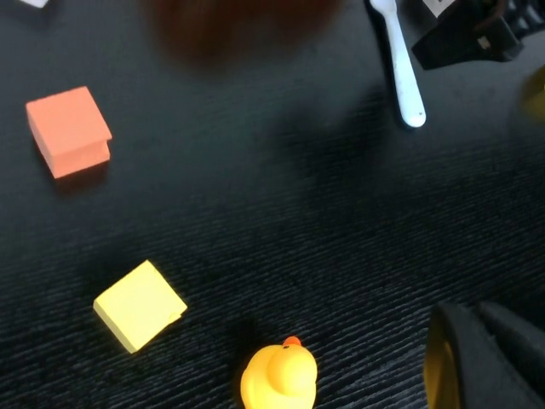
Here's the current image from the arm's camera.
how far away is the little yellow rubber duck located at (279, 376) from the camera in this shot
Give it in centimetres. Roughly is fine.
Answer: 30 centimeters
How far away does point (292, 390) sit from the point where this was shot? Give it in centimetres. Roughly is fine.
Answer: 30 centimeters
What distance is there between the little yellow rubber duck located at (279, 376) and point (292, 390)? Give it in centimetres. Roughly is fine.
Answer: 1 centimeter
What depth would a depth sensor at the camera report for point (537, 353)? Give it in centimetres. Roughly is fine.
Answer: 9 centimeters
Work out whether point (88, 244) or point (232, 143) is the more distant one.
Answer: point (232, 143)
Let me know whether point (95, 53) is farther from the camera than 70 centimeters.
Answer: nope
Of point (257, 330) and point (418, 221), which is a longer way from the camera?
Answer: point (418, 221)
